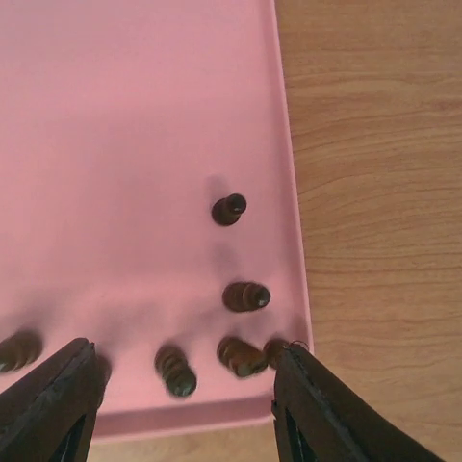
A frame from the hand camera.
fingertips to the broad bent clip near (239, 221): not found
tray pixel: (69, 143)
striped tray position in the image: can't see any striped tray
